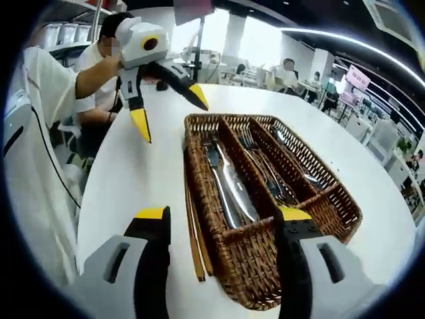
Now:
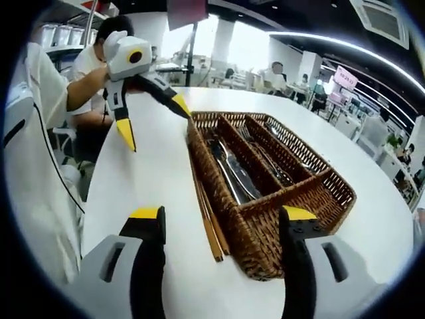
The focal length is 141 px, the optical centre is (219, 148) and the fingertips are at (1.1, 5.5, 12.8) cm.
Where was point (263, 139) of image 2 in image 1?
[267, 145]
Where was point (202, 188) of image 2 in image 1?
[192, 202]
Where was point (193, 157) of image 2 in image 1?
[187, 166]
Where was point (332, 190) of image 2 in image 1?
[337, 206]
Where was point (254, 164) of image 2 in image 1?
[252, 177]
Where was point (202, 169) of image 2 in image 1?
[194, 180]
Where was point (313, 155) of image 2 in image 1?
[321, 166]
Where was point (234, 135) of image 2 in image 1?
[234, 141]
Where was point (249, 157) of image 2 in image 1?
[247, 169]
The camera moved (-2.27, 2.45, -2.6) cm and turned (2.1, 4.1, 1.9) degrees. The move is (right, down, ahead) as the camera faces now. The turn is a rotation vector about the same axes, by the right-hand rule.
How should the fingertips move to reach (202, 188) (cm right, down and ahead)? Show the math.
In image 1: (192, 202)
Lens distortion: too large to triangulate
Depth: about 21.2 cm
Right of the camera: about -2.7 cm
Down from the camera: about 6.2 cm
Offset = (right, down, depth) - fingertips = (-2.7, 6.2, 21.2) - (1.1, 5.5, 12.8) = (-3.8, 0.7, 8.4) cm
Would the fingertips close on that exact spot? no
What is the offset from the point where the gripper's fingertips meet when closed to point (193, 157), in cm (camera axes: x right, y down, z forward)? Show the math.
In image 1: (187, 166)
Lens distortion: small
Without the rotation = (187, 166) rotated by (-2.1, -4.1, -1.9) degrees = (177, 173)
Disparity in x = 177 - 193 = -16 px
Pixels from centre = 177 - 219 = -42 px
Depth = (focal length * move right - pixels from centre * move ahead) / disparity = (141 * (-2.27) - (-42) * (-2.6)) / (-16) = (-320.07 - 109.2) / (-16) = -429.27 / (-16) = 26.8 cm
Right of the camera = (x - centre x) * depth / focal length = (193 - 219) * 26.8 / 141 = -4.9 cm
Down from the camera = (y - centre y) * depth / focal length = (157 - 148) * 26.8 / 141 = 1.7 cm
Offset = (right, down, depth) - fingertips = (-4.9, 1.7, 26.8) - (1.1, 5.5, 12.8) = (-6.0, -3.8, 14.0) cm
Would the fingertips close on that exact spot? no
